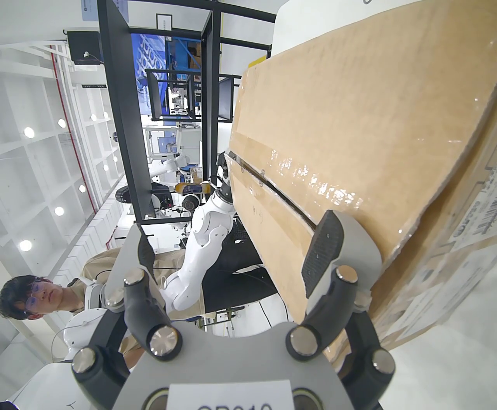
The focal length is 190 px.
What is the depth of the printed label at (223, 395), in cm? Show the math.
Actual size ≈ 3.1 cm
Opposite edges: (168, 395), (292, 395)
Size in pixels = 292 − 168 = 124 px
Distance from the camera = focal length × actual size / size in pixels = 190 × 3.1 / 124 = 4.8 cm
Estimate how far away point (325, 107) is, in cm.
11.4
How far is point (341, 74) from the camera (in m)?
0.103
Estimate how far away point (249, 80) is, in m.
0.239
